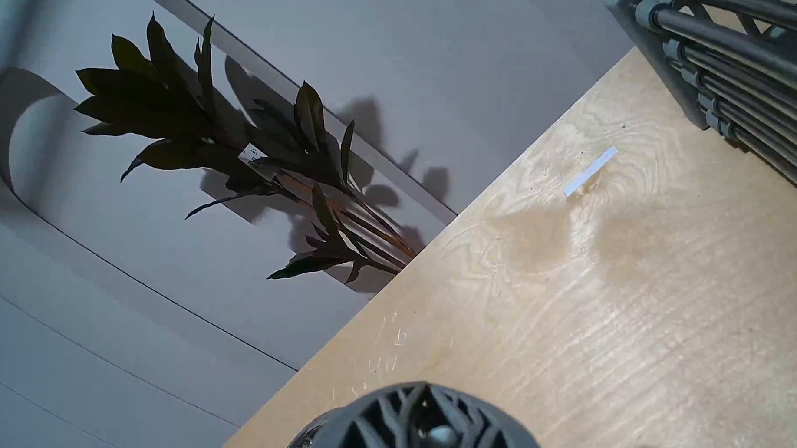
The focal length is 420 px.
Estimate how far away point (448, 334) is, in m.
0.304
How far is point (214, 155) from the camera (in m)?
1.232
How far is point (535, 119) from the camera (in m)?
1.621
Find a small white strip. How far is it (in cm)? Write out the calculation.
Pixel: (577, 182)
Edge pixels: (565, 193), (616, 148)
Apparent span = sqrt((616 - 565)**2 + (193 - 148)**2) = 68 px
Physical span ~ 4.4 cm
Depth = focal length * physical span / apparent span = 420 * 4.4 / 68 = 27.2 cm
